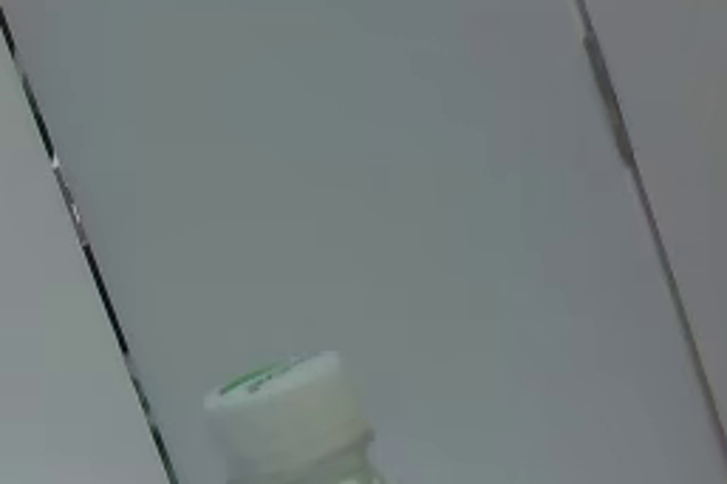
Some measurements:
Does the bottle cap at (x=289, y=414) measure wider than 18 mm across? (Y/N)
Y

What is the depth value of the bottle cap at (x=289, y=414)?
The depth is 34.8 cm.

